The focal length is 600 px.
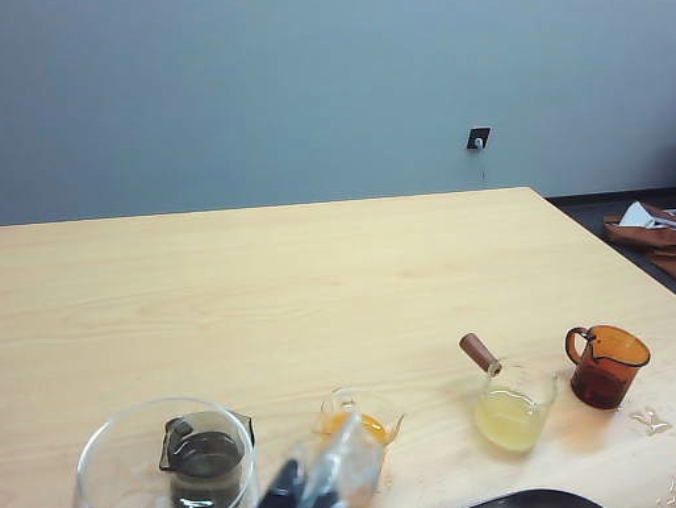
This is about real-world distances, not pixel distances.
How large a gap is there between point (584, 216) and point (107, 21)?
222.0cm

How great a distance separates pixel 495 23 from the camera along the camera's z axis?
2140mm

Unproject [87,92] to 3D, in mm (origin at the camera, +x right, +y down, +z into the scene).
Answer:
(-696, -449, 1694)

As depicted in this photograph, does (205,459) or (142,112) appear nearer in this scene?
(205,459)

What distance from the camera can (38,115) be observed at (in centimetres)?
167.7

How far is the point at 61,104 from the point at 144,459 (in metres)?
1.479

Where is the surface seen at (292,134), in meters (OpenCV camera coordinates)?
(-0.155, -0.409, 2.049)

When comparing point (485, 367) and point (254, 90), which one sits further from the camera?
point (254, 90)

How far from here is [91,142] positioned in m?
1.777

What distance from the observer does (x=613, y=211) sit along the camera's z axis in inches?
115.03

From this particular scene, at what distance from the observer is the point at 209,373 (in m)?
0.553

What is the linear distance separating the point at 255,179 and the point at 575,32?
54.04 inches

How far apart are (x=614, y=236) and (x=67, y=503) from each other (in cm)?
275.4

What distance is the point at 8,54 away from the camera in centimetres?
156.3

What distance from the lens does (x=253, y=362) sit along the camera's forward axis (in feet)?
1.875

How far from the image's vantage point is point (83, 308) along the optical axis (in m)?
0.607

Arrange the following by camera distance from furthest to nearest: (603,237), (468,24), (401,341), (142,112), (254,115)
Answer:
1. (603,237)
2. (468,24)
3. (254,115)
4. (142,112)
5. (401,341)

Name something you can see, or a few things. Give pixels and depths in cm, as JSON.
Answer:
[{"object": "amber cup", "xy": [608, 366], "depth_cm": 54.8}]
